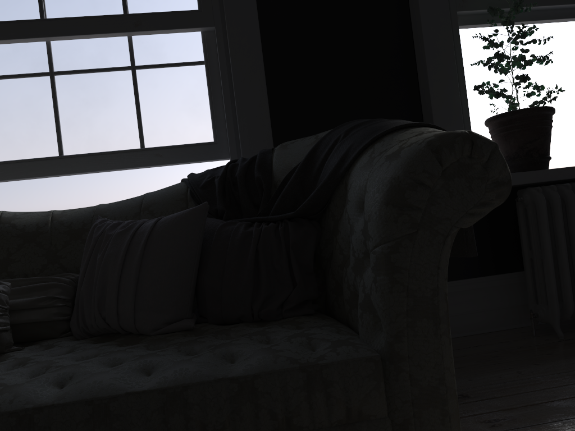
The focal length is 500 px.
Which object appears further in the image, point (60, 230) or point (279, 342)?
point (60, 230)

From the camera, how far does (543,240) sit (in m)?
2.66

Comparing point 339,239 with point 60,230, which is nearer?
point 339,239

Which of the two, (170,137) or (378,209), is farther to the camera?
(170,137)

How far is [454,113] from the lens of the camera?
113 inches

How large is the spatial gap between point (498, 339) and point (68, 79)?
276cm

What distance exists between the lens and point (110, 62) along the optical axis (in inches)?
107

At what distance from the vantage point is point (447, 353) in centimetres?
121

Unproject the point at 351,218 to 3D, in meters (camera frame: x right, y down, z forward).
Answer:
(0.20, -0.02, 1.53)

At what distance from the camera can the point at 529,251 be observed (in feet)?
9.25

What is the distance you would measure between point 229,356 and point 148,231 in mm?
650

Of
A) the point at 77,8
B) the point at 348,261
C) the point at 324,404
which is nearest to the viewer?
the point at 324,404

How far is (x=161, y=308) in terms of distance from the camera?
1.65m

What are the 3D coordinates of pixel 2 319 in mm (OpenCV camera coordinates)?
(-950, 314, 1659)

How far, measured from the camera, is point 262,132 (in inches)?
107

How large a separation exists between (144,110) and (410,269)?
2.02m

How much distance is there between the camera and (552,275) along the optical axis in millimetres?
2649

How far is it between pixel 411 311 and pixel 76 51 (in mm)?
2382

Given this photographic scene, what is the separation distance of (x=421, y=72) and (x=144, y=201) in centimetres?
179

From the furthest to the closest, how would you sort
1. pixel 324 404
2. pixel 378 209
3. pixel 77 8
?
pixel 77 8 > pixel 378 209 > pixel 324 404

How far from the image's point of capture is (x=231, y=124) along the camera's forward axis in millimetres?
2725

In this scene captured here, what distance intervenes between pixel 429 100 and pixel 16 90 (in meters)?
2.28

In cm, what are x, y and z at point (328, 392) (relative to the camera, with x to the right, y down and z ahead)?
(10, 40, 118)
